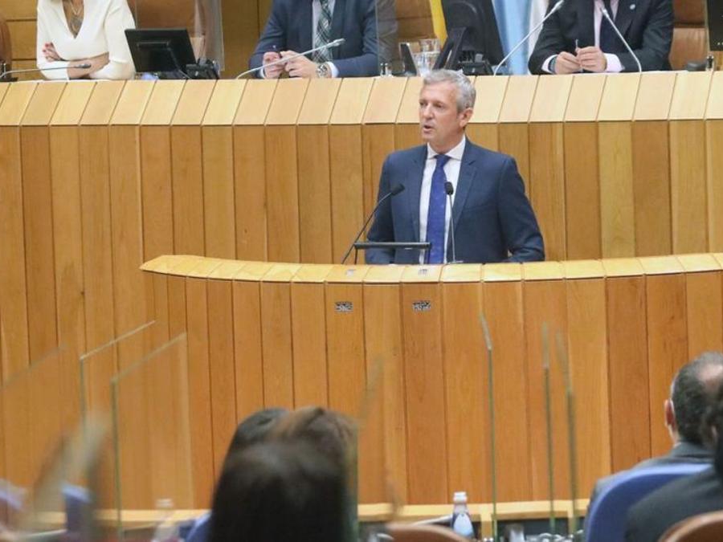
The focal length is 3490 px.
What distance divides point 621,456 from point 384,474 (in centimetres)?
382

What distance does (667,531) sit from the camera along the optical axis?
5.73 meters

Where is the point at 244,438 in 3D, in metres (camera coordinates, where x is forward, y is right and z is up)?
(6.04, -0.20, -0.29)

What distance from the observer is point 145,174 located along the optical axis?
45.0 ft

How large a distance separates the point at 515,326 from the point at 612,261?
648 millimetres

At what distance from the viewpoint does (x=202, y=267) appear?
35.7 feet

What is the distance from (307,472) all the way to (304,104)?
974 cm

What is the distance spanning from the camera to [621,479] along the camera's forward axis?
22.0 feet

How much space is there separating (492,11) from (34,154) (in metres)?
2.10

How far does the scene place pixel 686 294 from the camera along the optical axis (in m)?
10.3

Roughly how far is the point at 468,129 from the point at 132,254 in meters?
1.46

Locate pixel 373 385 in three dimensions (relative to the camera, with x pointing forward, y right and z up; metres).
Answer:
(7.62, 0.03, -0.25)

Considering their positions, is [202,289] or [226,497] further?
[202,289]

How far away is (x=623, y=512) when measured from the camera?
6662 mm

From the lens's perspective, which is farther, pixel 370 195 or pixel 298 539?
pixel 370 195

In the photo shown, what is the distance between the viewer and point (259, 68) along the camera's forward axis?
14.5 metres

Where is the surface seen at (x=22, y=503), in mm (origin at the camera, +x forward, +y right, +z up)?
(5572, -540, -372)

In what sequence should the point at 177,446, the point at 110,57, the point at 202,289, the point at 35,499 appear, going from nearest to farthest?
the point at 35,499
the point at 177,446
the point at 202,289
the point at 110,57

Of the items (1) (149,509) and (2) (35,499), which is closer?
(2) (35,499)

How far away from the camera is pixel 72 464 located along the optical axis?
5.08 meters

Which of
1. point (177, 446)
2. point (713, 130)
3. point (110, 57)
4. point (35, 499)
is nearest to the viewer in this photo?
point (35, 499)

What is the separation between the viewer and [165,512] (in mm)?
7091

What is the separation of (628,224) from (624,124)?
14.9 inches
